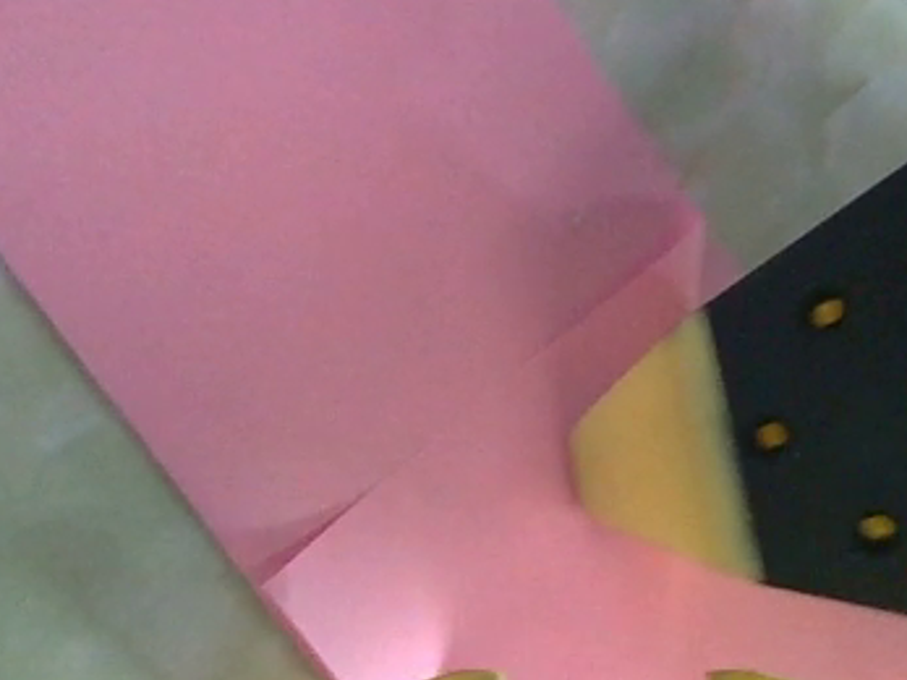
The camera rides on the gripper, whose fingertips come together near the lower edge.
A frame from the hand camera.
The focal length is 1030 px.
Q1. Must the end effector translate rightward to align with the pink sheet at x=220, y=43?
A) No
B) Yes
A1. A)

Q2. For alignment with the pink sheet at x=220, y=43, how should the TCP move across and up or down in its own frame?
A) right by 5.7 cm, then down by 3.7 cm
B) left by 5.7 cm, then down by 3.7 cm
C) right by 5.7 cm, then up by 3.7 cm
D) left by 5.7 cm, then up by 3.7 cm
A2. D)

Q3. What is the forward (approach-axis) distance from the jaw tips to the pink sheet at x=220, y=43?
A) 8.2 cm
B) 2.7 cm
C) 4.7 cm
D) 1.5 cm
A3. A)

